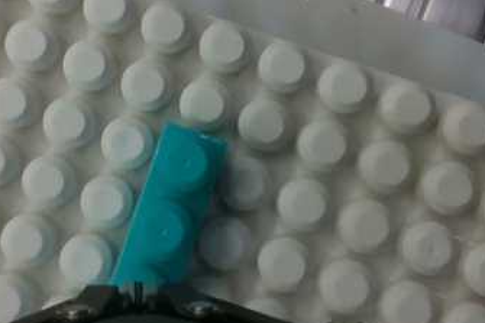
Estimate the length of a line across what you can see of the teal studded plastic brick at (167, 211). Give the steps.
Actual size ≈ 3.1 cm
Endpoints: (138, 202), (200, 223)
Apparent size = √((200 − 138)² + (223 − 202)²) = 65 px
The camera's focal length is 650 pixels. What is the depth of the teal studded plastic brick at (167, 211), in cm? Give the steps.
Depth = focal length × actual size ÷ apparent size = 650 × 3.1 ÷ 65 = 31.0 cm
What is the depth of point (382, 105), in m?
0.330
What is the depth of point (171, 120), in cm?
34.2
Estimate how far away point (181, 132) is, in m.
0.309
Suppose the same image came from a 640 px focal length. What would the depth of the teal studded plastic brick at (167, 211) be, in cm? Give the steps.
Depth = focal length × actual size ÷ apparent size = 640 × 3.1 ÷ 65 = 30.5 cm
